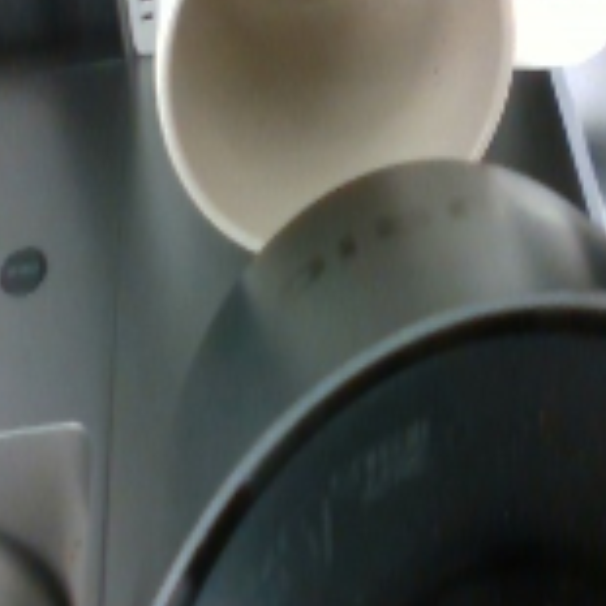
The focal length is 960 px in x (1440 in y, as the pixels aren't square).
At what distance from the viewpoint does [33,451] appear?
282mm

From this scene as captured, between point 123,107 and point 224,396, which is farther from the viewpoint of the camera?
point 123,107

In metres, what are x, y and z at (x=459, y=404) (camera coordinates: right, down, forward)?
(0.017, 0.008, 0.108)

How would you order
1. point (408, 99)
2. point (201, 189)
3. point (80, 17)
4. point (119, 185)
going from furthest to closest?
point (80, 17) > point (119, 185) > point (408, 99) > point (201, 189)

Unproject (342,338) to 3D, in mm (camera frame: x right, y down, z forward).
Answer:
(4, 3, 109)

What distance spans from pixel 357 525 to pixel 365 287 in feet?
0.068

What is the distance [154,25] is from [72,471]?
119mm

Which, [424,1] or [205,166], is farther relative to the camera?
[424,1]

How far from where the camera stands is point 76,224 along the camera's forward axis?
12.44 inches

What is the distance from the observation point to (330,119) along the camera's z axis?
310 millimetres

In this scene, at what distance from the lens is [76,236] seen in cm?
31.3

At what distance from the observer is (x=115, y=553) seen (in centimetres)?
25.6

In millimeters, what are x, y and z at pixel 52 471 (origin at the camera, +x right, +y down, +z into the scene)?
(-75, 33, 287)

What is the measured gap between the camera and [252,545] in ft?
0.356

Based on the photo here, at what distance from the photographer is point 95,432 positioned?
0.906 feet

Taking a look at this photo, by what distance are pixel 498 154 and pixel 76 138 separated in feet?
0.478

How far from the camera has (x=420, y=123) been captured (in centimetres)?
29.3

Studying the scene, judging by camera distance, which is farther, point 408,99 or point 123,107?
point 123,107

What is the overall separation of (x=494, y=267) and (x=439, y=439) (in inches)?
0.60

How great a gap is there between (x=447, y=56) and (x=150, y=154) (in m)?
0.105

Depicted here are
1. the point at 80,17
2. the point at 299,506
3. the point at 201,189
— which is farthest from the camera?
the point at 80,17

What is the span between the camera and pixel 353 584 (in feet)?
0.360
